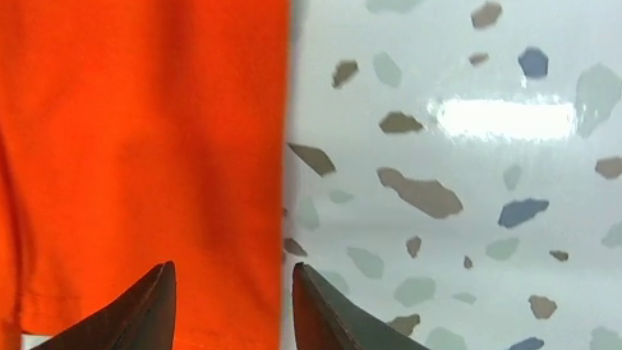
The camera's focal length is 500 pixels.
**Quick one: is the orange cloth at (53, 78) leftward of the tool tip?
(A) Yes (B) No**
(A) Yes

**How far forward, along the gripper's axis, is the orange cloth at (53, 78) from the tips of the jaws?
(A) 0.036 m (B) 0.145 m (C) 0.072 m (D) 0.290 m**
(C) 0.072 m

